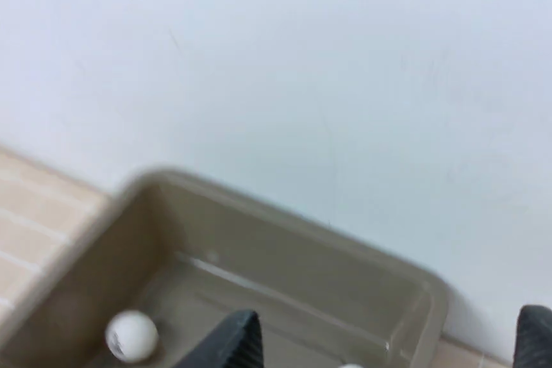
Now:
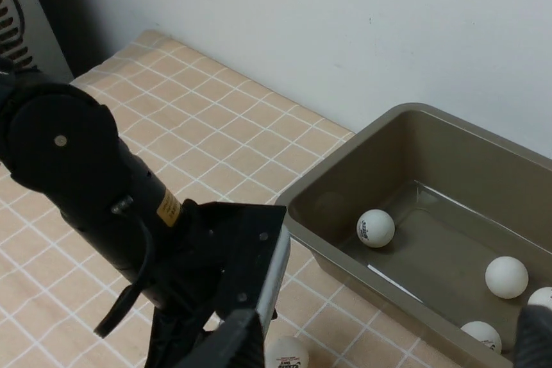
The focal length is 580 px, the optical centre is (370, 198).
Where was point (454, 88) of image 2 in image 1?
[203, 154]
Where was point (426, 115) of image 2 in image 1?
[178, 187]
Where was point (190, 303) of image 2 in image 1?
out of view
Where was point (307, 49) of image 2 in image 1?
[12, 103]
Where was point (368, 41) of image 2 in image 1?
[87, 99]
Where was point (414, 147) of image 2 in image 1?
[171, 219]
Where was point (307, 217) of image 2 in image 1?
[28, 352]
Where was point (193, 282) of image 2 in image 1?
out of view
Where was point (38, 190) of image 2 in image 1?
moved
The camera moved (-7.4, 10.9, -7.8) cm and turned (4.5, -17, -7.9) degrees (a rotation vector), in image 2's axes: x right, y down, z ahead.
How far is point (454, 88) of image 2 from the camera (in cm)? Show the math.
Same point in image 1: (203, 154)
Lens distortion: small
Without the rotation = (203, 154) rotated by (-4.5, 17, 7.9) degrees = (383, 191)
Shift in y = 191 − 88 = 103 px
Pixels from centre = 191 − 198 = -7 px
Depth = (focal length × move down − pixels from centre × move ahead) / shift = (580 × 10.9 − (-7) × (-7.8)) / 103 = (6322 − 54.6) / 103 = 6267.4 / 103 = 60.8 cm
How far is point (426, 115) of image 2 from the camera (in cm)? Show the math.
Same point in image 1: (178, 187)
Lens distortion: small
Without the rotation = (178, 187) rotated by (-4.5, 17, 7.9) degrees = (356, 219)
Shift in y = 219 − 115 = 104 px
Pixels from centre = 219 − 198 = 21 px
Depth = (focal length × move down − pixels from centre × move ahead) / shift = (580 × 10.9 − 21 × (-7.8)) / 104 = (6322 − (-163.8)) / 104 = 6485.8 / 104 = 62.4 cm
